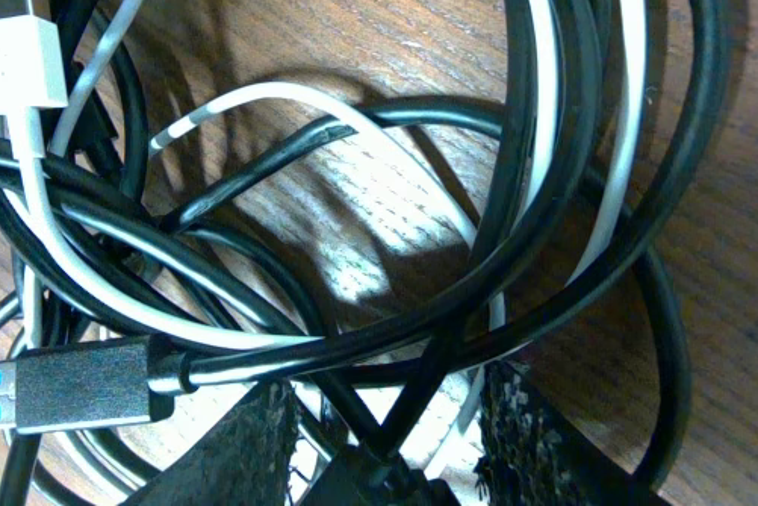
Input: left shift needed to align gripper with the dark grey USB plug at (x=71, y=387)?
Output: Yep
